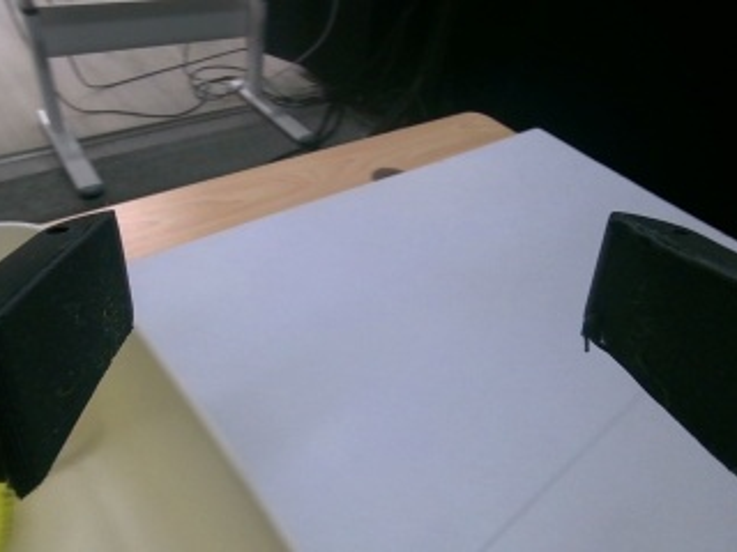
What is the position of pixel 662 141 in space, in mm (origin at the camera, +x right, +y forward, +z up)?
(631, 1129, 291)

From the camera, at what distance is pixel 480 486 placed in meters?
0.30

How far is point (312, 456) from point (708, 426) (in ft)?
0.79

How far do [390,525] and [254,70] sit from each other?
6.672 feet

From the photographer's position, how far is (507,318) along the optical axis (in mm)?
411

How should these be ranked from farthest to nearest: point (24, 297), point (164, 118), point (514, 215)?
point (164, 118), point (514, 215), point (24, 297)

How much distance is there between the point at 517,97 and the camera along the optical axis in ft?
4.70

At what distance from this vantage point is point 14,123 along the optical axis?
1.65m

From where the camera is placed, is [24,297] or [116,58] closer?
[24,297]

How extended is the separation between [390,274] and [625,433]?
201 millimetres

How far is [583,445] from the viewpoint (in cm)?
33.6

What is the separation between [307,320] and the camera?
36.4 cm

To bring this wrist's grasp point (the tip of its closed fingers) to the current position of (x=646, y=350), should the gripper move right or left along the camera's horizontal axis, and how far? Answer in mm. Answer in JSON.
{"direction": "right", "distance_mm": 50}

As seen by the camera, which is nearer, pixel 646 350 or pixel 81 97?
pixel 646 350

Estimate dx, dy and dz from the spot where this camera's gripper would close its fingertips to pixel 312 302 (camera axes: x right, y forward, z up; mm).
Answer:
(-39, 271, -25)

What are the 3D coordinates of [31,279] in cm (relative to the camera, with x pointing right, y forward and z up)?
(-4.6, 6.4, 0.0)

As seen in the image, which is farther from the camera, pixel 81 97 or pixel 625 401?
pixel 81 97

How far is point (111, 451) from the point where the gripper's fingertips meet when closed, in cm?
22.3

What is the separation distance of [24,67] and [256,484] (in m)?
2.39

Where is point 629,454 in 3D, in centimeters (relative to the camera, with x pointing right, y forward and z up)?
(17.0, 34.0, -11.7)

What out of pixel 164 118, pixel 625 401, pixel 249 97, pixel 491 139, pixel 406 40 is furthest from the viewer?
pixel 249 97

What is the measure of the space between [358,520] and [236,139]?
1.80m

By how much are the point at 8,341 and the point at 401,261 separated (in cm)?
38.7

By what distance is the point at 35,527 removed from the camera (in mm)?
229

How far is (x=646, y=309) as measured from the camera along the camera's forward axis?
0.09 meters

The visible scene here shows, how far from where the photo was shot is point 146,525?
237 mm

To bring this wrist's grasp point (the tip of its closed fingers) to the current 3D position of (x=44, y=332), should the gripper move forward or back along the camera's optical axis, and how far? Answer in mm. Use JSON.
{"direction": "back", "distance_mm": 42}
